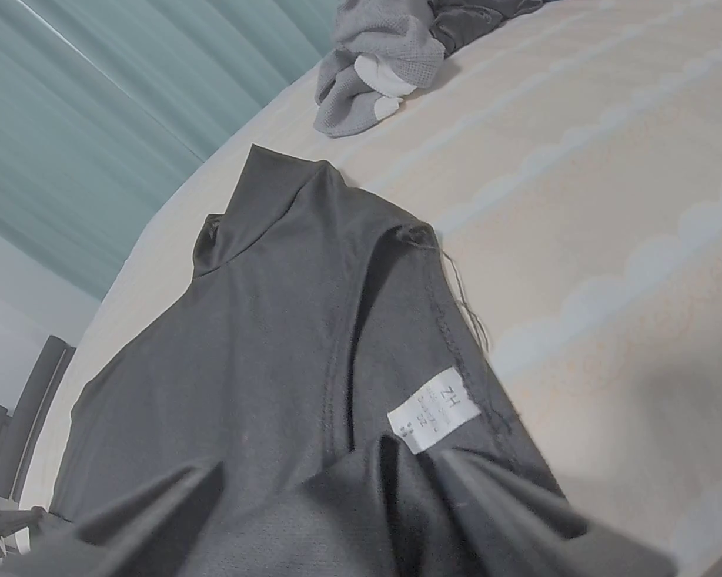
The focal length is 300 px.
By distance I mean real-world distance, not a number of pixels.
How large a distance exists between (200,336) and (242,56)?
1466 mm

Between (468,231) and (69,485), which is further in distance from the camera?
(69,485)

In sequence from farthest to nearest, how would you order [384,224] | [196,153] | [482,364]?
1. [196,153]
2. [384,224]
3. [482,364]

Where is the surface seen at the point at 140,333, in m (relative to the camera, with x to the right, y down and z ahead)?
(-0.282, 0.056, 0.328)

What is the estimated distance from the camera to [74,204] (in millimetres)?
1418

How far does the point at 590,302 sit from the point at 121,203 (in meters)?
2.174

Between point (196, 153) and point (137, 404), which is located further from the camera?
point (196, 153)

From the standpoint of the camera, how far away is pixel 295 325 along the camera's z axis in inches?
6.60

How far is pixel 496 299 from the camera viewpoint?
0.116 meters

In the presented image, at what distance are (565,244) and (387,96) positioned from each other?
10.03 inches

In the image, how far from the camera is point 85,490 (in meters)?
0.206

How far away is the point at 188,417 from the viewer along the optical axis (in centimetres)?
17.6

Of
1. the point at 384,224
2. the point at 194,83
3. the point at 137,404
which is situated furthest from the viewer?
the point at 194,83

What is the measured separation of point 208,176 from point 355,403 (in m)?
0.842

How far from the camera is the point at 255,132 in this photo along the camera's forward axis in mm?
718

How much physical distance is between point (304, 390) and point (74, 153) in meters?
2.076

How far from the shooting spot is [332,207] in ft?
0.696

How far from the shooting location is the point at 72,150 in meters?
1.186

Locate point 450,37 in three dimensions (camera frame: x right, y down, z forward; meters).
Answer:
(0.108, -0.282, 0.285)

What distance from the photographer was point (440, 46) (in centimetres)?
23.3

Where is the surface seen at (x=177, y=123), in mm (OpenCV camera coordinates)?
(-904, -856, 1274)

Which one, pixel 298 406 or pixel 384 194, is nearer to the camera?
pixel 298 406

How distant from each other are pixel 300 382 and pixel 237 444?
0.165 ft
